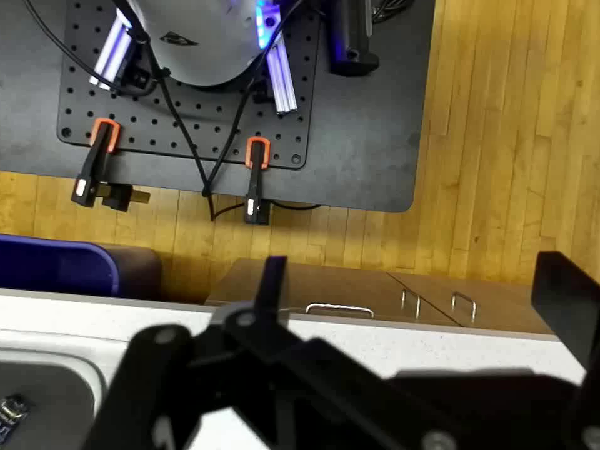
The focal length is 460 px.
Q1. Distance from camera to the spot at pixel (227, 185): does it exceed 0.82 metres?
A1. no

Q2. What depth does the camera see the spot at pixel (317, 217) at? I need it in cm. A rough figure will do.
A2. roughly 144 centimetres

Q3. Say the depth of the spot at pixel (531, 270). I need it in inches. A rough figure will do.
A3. roughly 59 inches

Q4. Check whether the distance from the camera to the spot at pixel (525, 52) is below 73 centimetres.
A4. no

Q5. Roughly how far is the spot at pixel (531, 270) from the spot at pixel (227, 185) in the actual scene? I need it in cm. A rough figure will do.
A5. roughly 127 centimetres

